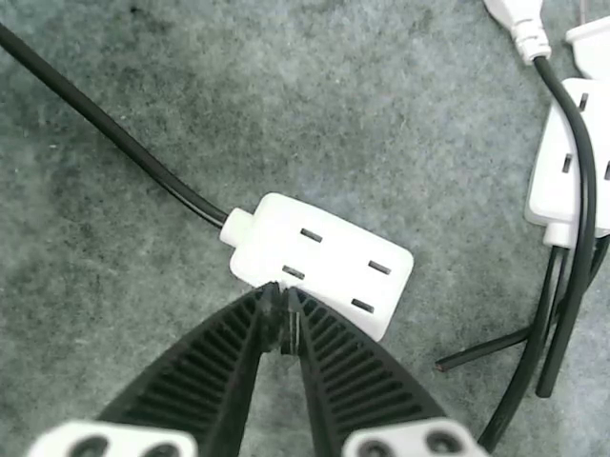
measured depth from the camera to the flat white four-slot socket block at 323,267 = 13.2 cm
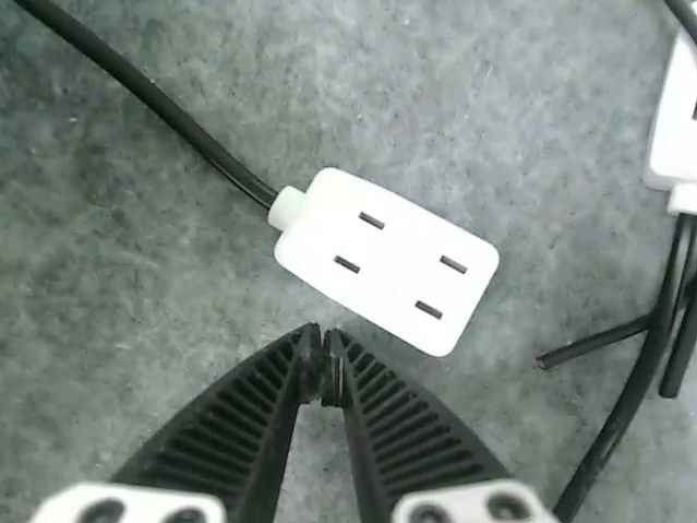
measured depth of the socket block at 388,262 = 12.9 cm
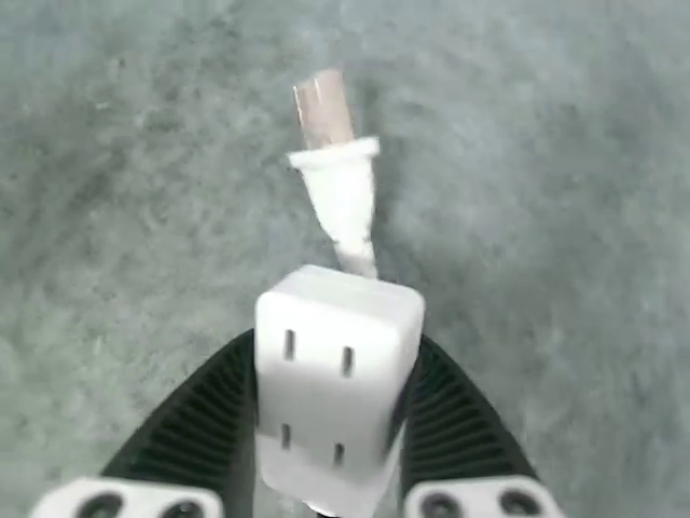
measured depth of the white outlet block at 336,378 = 10.0 cm
